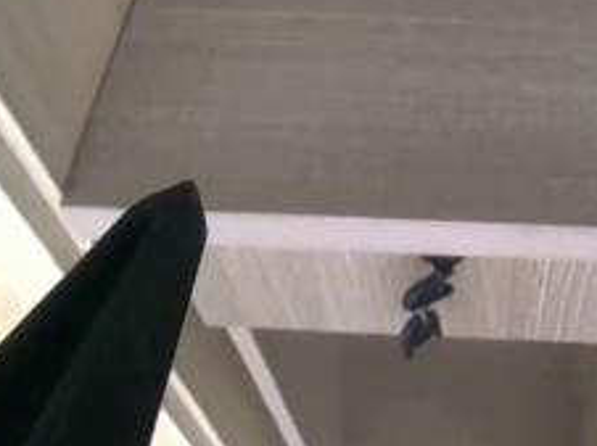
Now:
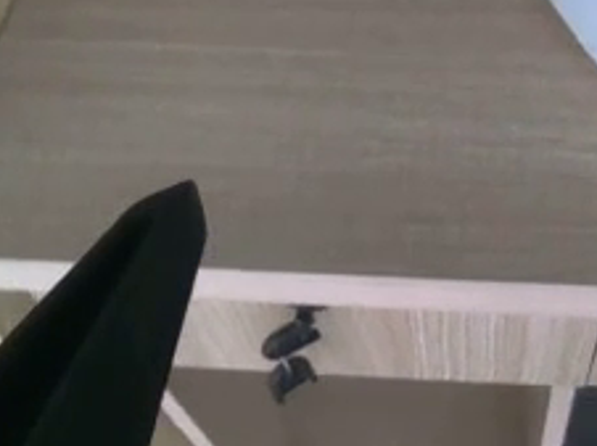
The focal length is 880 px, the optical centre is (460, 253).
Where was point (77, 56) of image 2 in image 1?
[212, 24]
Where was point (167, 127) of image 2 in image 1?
[307, 90]
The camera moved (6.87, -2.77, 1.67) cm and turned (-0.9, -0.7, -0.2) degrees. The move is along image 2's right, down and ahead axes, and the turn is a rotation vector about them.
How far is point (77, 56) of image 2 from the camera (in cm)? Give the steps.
In image 1: (212, 24)
Lens distortion: small
With the camera's turn undone = (212, 24) rotated by (0.9, 0.7, 0.2) degrees = (223, 9)
Parallax in x = 223 - 77 = 146 px
Pixels from centre = 223 - 460 = -237 px
Depth = (focal length * move right - pixels from centre * move ahead) / parallax = (880 * 6.87 - (-237) * 1.67) / 146 = (6045.6 - (-395.79)) / 146 = 6441.39 / 146 = 44.1 cm
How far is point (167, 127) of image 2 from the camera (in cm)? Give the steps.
In image 1: (307, 90)
Lens distortion: small
With the camera's turn undone = (307, 90) rotated by (0.9, 0.7, 0.2) degrees = (318, 75)
Parallax in x = 318 - 167 = 151 px
Pixels from centre = 318 - 460 = -142 px
Depth = (focal length * move right - pixels from centre * move ahead) / parallax = (880 * 6.87 - (-142) * 1.67) / 151 = (6045.6 - (-237.14)) / 151 = 6282.74 / 151 = 41.6 cm
